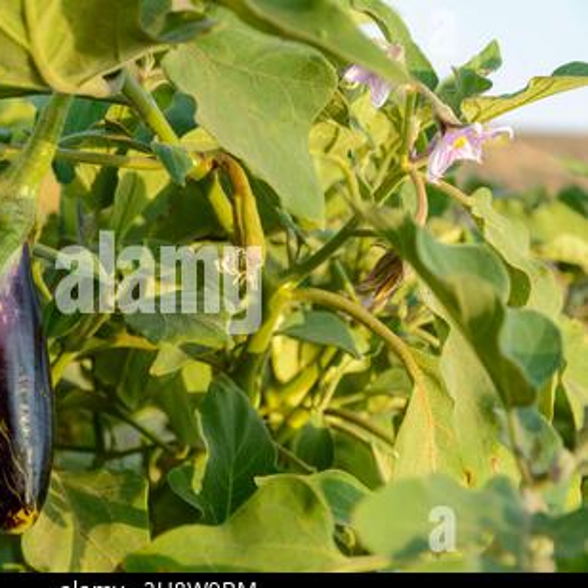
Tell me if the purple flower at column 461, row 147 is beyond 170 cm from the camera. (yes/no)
no
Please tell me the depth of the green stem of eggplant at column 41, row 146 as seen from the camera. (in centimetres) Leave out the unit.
98.7
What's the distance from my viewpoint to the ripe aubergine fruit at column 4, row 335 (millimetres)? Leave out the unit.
1000
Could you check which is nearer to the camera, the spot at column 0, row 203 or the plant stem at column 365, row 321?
spot at column 0, row 203
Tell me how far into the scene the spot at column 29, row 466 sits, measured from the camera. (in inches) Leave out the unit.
39.8
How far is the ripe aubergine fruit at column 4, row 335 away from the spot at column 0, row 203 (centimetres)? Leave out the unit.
6.9
